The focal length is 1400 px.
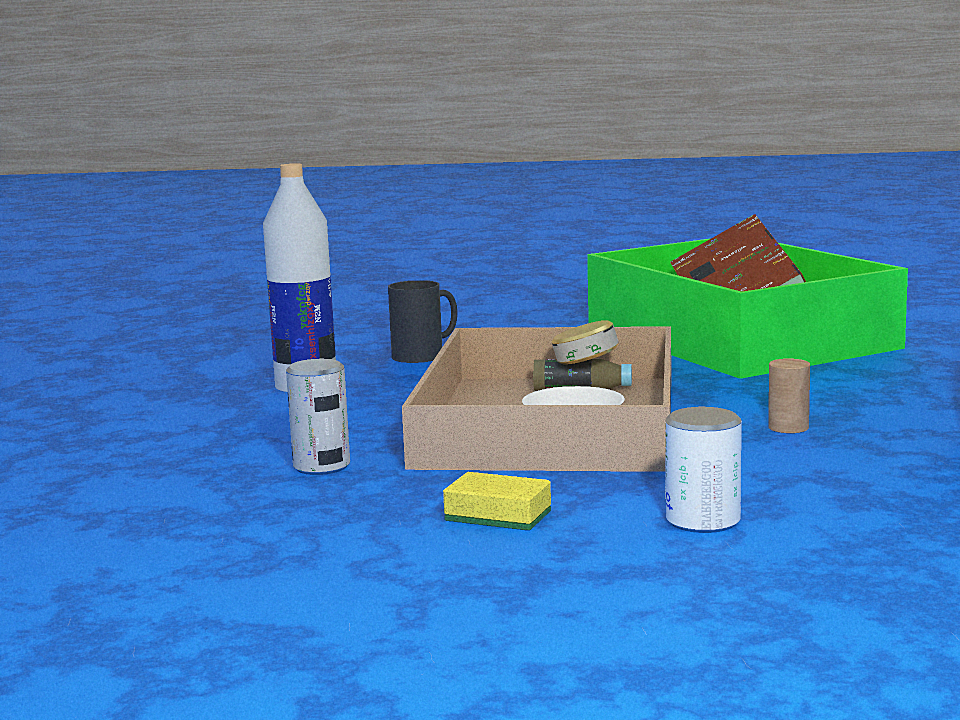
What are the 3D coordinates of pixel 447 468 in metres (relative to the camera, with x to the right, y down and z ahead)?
(-0.037, 0.123, 1.593)

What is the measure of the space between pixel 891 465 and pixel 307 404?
25.70 inches

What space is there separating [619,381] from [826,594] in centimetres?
67.9

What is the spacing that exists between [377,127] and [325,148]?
199 mm

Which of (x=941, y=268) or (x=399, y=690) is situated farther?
(x=941, y=268)

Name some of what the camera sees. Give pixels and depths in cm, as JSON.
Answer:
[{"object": "mug", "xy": [417, 320], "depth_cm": 207.3}, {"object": "bottle", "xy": [580, 374], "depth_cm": 186.4}]

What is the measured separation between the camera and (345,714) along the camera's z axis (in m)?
1.044

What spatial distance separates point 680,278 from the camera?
2.025 meters

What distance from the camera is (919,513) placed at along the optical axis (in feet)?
4.606

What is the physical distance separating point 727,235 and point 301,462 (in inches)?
35.29

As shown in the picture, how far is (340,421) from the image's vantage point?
1.588 m

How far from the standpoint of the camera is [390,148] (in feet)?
15.878

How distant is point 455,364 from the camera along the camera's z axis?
191.9 cm

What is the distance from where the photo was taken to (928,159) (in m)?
4.408

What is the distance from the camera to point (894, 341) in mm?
2049

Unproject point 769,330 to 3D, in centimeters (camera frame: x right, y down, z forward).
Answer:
(40.1, -4.1, 193.8)

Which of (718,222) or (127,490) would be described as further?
(718,222)

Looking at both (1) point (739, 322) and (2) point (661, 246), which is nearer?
(1) point (739, 322)
